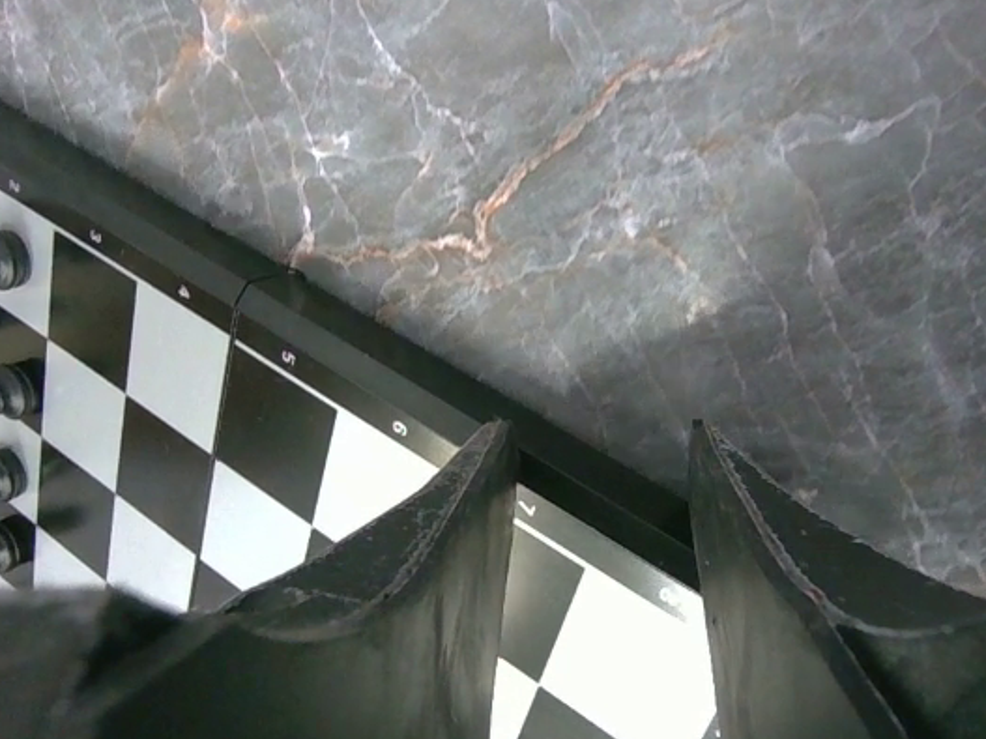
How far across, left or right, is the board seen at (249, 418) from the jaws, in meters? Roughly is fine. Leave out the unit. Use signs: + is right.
-0.08

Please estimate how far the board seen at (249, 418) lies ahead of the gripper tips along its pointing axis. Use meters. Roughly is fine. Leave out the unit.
0.02

